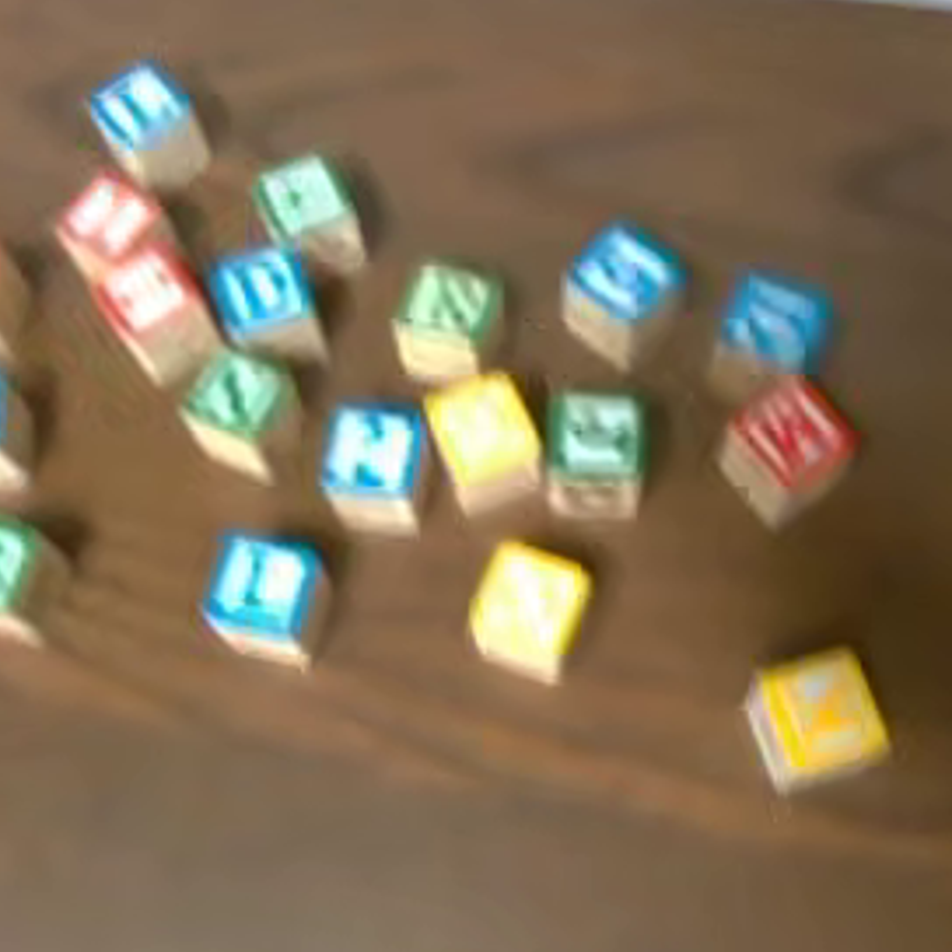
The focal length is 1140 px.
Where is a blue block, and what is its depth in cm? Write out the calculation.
Location: (775, 327)
Edges: (729, 300), (826, 339)
Apparent size = √((826 - 729)² + (339 - 300)²) = 105 px
True size ≈ 3.5 cm
Depth = focal length × true size / apparent size = 1140 × 3.5 / 105 = 38.0 cm
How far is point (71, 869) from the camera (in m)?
0.38
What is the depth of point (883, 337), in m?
0.41
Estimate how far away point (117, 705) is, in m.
0.39
